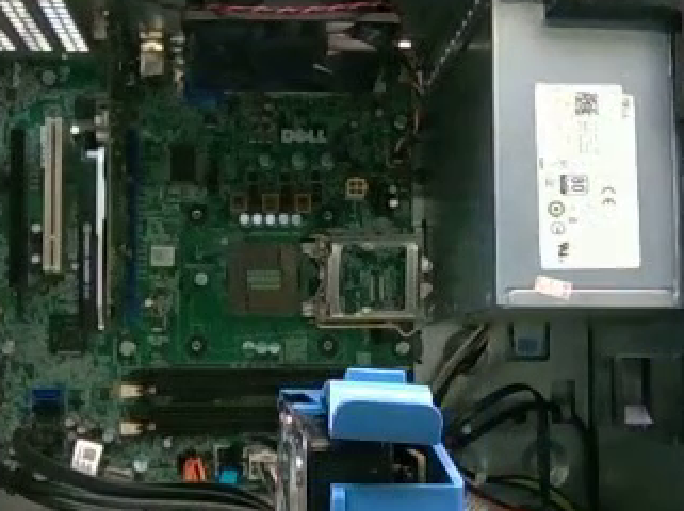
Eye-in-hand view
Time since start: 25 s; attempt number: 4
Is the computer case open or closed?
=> The case is open, with its insides exposed.
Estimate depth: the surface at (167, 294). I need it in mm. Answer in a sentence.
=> The depth is 475 mm.
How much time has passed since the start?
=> 25 s
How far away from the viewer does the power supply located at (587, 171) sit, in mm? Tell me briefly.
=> Somewhere near 361 mm.
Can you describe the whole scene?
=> The view looks down into a Dell desktop computer with a green circuit board. A metal power supply with a white label sits at the upper right, and a bright blue plastic bracket stands at the bottom. Black cables run along the lower part of the case.
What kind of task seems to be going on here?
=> Assembling or servicing a desktop computer
